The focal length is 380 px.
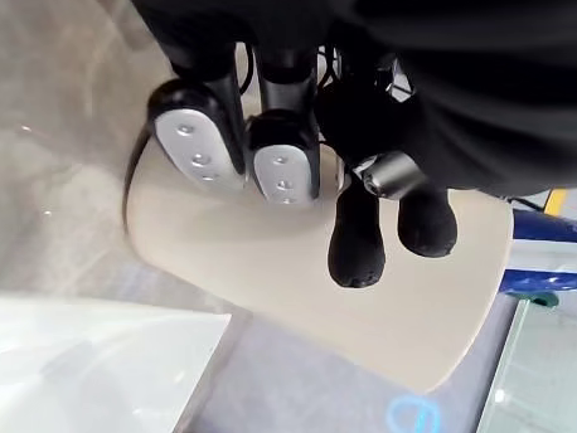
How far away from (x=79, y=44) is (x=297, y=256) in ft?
0.348

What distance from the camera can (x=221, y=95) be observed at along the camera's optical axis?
9.1 centimetres

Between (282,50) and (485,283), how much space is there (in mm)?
97

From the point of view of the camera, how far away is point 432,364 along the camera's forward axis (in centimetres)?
12.8

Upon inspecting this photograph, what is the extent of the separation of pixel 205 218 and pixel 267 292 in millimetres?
38

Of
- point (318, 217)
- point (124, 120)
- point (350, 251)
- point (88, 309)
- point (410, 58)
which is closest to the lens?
point (410, 58)

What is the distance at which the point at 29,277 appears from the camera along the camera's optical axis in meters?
0.176

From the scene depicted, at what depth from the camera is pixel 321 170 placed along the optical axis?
12.7 centimetres

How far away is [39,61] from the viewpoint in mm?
138

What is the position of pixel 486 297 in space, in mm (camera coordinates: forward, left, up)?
(121, -67, -28)

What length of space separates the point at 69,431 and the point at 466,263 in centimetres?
31.0

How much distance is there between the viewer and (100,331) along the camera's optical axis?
30.8 centimetres

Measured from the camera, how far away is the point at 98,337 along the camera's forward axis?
30.9 cm

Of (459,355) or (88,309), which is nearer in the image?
(459,355)

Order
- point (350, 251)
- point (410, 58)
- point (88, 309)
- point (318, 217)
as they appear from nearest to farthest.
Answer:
1. point (410, 58)
2. point (350, 251)
3. point (318, 217)
4. point (88, 309)

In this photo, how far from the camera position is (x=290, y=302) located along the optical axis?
0.485ft

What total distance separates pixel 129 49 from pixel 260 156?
99 mm

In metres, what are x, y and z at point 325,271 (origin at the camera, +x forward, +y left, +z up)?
(0.138, -0.014, -0.020)

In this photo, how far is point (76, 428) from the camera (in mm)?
300

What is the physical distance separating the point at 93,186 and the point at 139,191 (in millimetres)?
18

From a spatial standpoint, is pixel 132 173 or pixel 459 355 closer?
pixel 459 355

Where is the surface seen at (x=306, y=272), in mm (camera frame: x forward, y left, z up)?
(142, -7, -21)

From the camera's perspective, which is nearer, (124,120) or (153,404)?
(124,120)
